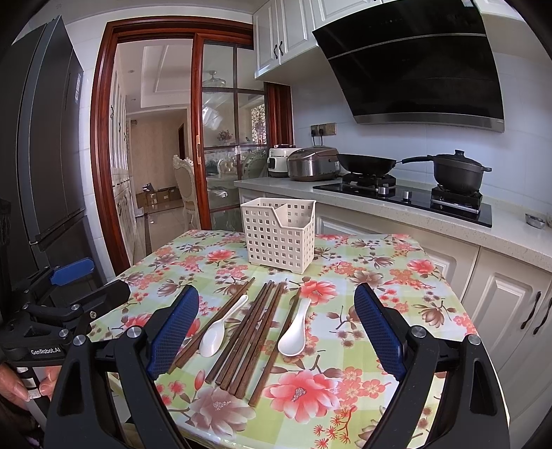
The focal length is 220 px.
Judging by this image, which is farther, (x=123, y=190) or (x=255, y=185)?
(x=123, y=190)

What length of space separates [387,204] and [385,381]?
585 mm

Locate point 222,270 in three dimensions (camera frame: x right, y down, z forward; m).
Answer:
(-0.126, 0.109, 0.496)

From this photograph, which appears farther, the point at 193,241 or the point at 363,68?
the point at 363,68

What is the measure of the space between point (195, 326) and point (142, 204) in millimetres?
5669

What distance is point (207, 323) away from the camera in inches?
12.44

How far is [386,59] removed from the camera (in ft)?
2.349

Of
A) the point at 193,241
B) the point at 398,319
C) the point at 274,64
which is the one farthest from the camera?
the point at 274,64

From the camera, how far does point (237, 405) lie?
18.3 cm

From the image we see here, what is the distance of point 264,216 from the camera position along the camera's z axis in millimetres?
458

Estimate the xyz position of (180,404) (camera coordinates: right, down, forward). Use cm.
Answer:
(-11.6, 21.5, 17.4)

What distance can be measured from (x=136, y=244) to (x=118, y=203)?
113.1 centimetres

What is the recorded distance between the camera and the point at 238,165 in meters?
1.761

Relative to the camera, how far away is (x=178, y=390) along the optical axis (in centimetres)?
19.5

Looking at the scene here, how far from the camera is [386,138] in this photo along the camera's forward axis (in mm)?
1111

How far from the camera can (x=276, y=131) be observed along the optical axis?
1803 mm

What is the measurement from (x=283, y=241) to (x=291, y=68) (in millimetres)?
1399

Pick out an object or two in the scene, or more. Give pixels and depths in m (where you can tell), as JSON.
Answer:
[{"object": "wok", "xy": [367, 163], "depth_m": 0.873}, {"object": "dark refrigerator", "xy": [40, 145]}, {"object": "lidded pot", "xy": [458, 172], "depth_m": 0.548}]
